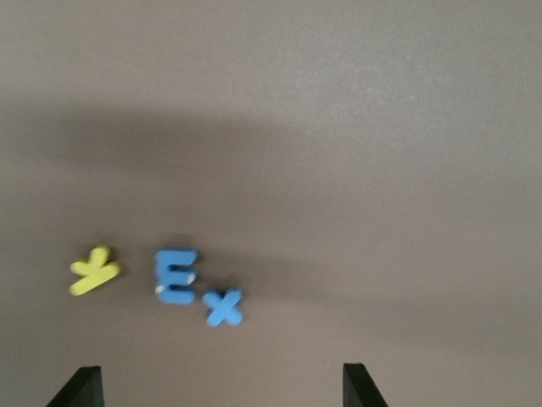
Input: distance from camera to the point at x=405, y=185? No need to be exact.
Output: Approximately 258 millimeters
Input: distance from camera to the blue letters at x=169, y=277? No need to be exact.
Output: Approximately 260 millimeters
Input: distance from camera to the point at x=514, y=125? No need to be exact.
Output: Approximately 252 millimeters
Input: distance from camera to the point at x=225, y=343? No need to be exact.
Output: Approximately 278 millimeters
